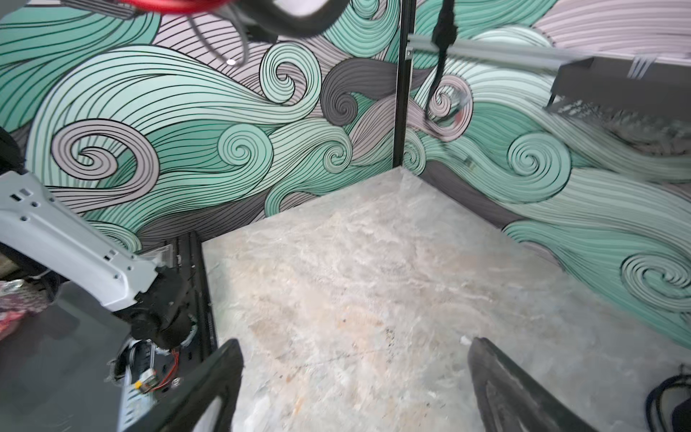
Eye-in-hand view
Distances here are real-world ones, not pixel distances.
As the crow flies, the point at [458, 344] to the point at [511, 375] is 443 millimeters.
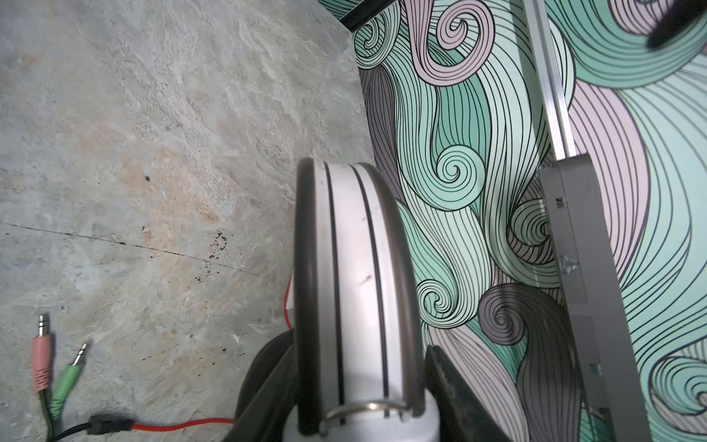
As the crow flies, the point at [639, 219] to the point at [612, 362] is 241 millimeters.
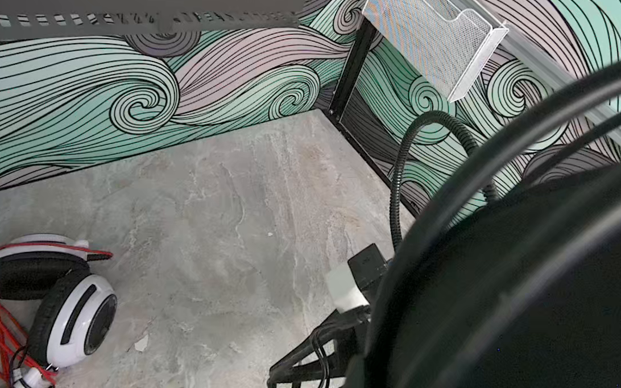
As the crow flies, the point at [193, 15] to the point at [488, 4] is 530 millimeters.
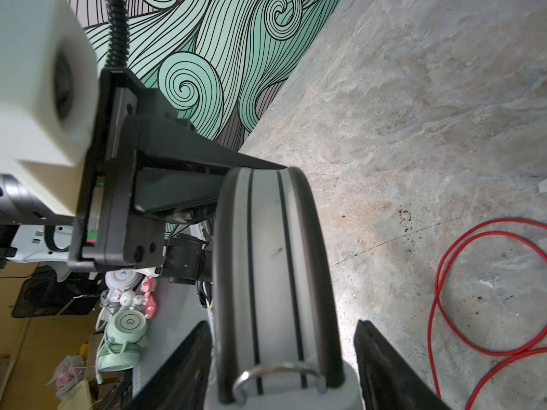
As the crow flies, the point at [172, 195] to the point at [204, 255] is 379 millimeters.
